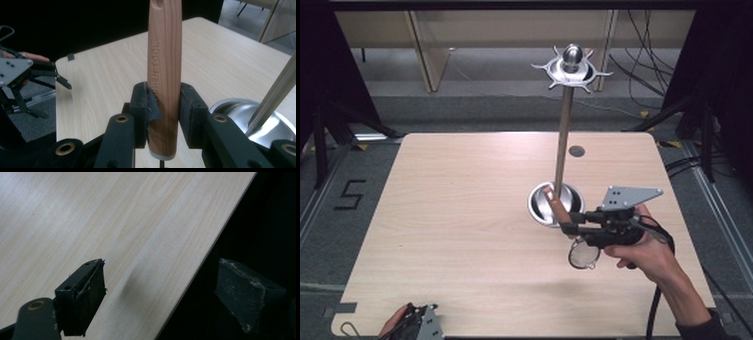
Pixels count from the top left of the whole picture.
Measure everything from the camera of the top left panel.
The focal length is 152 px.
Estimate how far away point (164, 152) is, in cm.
9.5
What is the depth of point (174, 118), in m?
0.093
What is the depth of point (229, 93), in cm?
32.5
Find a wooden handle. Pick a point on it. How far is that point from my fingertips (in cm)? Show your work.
Where the fingertips would meet: pixel (159, 92), depth: about 11.2 cm
Wooden handle: pixel (164, 66), depth: about 8.7 cm
Ahead = object depth - fingertip depth = 8.7 - 11.2 = -2.5 cm
Right of the fingertips: about 0.1 cm
Down from the fingertips: about -1.7 cm
Straight-line distance = sqrt(ahead^2 + right^2 + down^2) = sqrt((-2.5)^2 + 0.1^2 + (-1.7)^2) = 3.0 cm
